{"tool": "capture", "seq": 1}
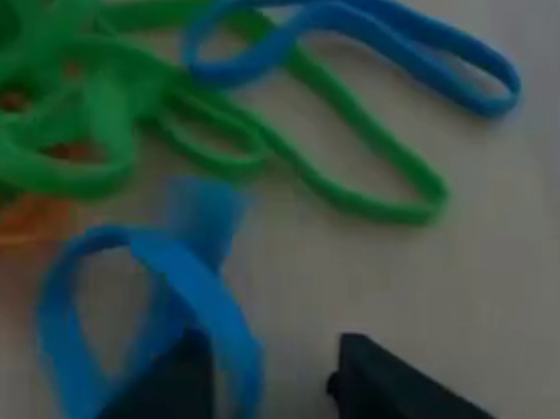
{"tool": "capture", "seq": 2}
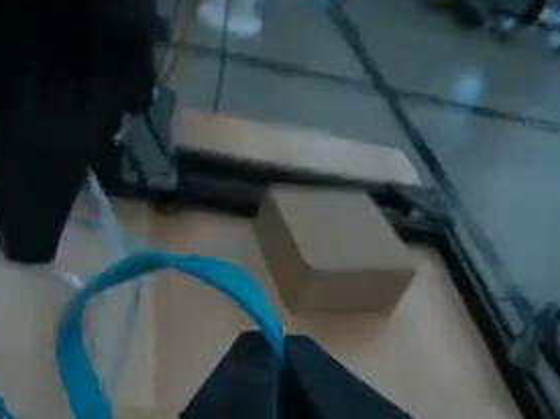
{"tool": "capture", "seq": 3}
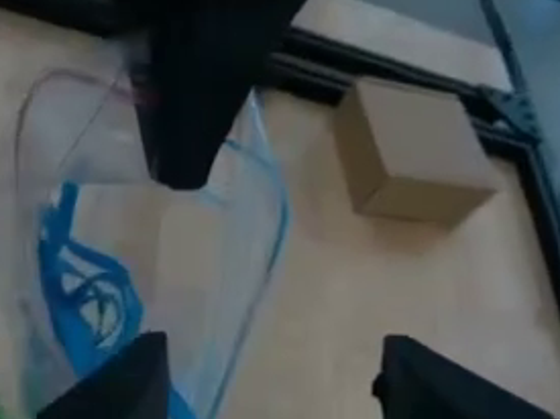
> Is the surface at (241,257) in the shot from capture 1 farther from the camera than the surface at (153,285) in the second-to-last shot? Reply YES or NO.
NO
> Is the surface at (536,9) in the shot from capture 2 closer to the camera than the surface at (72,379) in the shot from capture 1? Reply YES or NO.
NO
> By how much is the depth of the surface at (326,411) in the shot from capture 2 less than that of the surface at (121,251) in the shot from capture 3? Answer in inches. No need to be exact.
14
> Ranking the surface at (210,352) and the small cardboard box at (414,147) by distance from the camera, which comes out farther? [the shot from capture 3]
small cardboard box at (414,147)
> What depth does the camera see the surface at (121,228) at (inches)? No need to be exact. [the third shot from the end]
5
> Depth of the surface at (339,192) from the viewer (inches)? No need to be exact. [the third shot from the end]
5
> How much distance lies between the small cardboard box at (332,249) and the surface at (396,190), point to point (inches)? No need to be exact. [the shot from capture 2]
8
